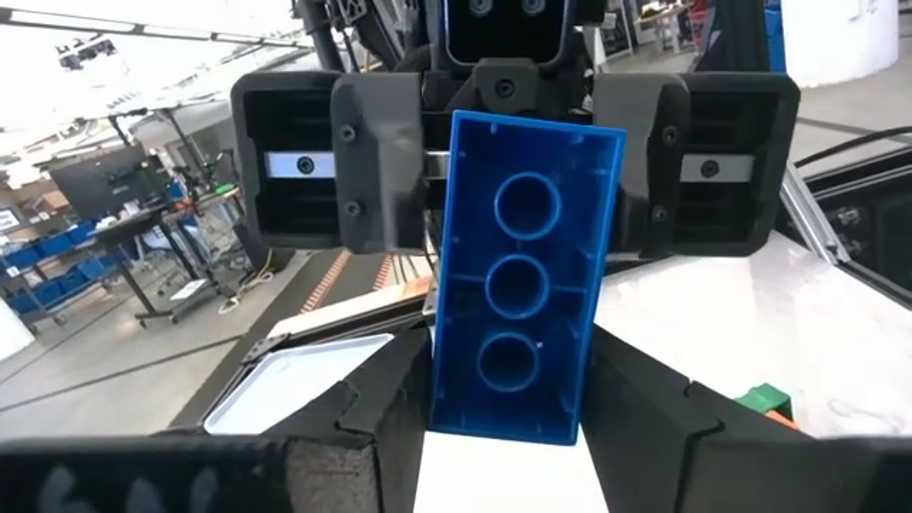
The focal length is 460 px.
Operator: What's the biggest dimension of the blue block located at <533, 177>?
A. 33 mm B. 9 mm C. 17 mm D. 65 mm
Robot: D. 65 mm
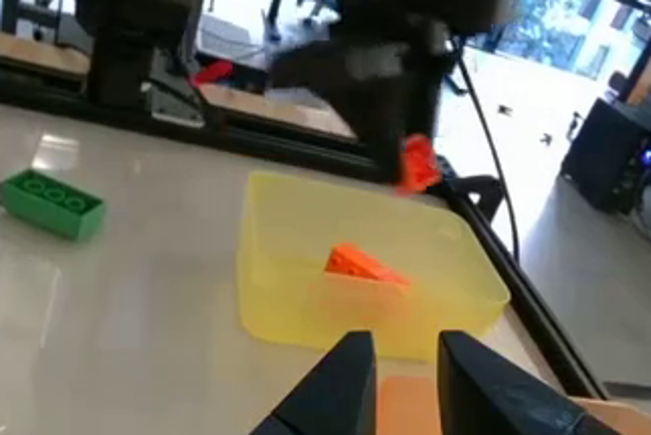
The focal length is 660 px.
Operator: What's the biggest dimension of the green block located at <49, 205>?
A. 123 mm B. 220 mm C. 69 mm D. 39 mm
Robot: C. 69 mm
